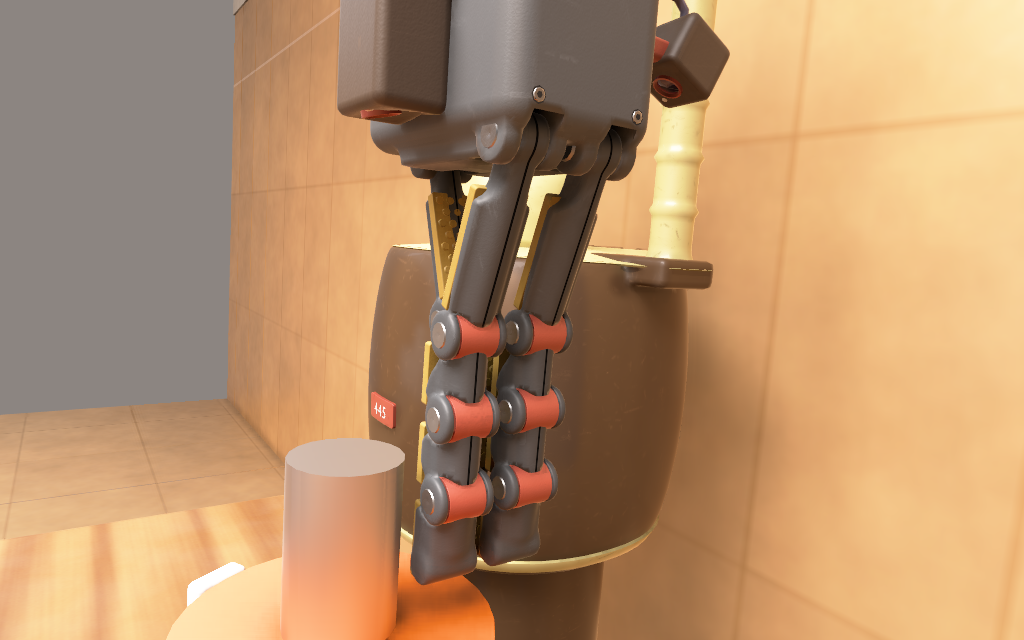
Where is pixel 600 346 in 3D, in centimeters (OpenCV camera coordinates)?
(8.9, 2.7, 64.8)

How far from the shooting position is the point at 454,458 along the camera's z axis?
19.5 cm

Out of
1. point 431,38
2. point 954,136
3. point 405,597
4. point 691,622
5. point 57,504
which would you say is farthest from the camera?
point 57,504

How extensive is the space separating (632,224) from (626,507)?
21.19 inches

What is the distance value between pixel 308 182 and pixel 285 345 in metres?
0.734

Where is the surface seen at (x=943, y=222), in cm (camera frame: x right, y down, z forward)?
(47.3, -10.7, 70.4)

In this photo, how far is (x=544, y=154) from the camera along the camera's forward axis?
0.555 feet

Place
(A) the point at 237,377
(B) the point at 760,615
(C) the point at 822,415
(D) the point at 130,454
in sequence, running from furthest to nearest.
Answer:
(A) the point at 237,377
(D) the point at 130,454
(B) the point at 760,615
(C) the point at 822,415

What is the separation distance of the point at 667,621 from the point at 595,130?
1039 mm

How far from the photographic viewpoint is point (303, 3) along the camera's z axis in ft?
8.402

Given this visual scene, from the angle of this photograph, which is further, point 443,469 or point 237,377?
point 237,377

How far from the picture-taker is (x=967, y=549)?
688 mm

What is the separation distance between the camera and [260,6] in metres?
3.114

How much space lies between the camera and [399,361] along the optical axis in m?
0.689

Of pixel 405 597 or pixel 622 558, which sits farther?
pixel 622 558

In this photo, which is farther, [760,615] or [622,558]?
[622,558]

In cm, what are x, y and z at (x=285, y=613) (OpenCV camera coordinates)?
(-6.8, 8.8, 19.3)

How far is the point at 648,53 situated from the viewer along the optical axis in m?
0.177

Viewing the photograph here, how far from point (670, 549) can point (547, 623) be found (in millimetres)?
342

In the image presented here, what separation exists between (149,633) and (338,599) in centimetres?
24.6

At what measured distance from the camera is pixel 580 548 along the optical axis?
0.686m

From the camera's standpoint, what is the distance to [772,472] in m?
0.877

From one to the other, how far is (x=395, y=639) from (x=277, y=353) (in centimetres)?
290.2
